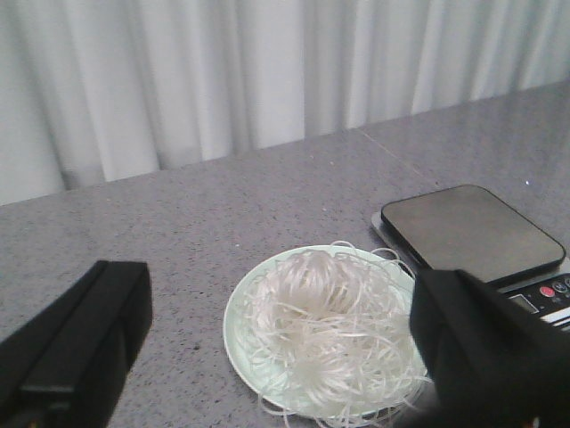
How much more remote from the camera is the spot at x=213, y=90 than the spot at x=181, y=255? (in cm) 14.5
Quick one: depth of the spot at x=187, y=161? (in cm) 69.7
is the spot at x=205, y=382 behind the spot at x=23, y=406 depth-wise yes
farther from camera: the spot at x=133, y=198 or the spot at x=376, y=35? spot at x=376, y=35
